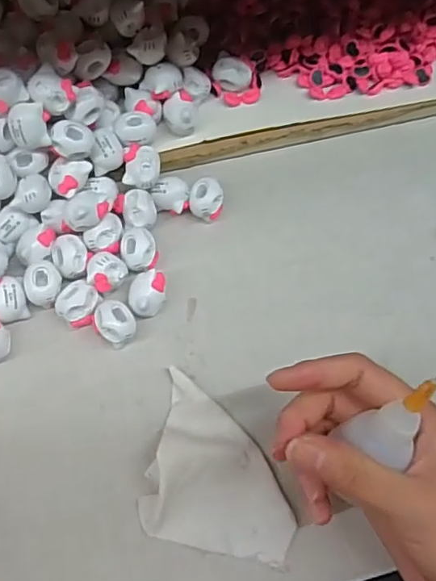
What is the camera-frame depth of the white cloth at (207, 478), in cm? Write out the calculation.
Edge pixels: (186, 375), (149, 537)
Real size across the line of sight: about 8.5 cm
Apparent size = sqrt((186 - 149)^2 + (537 - 375)^2) = 166 px
Focal length: about 550 px
Distance from the camera = focal length * real size / apparent size = 550 * 8.5 / 166 = 28.2 cm
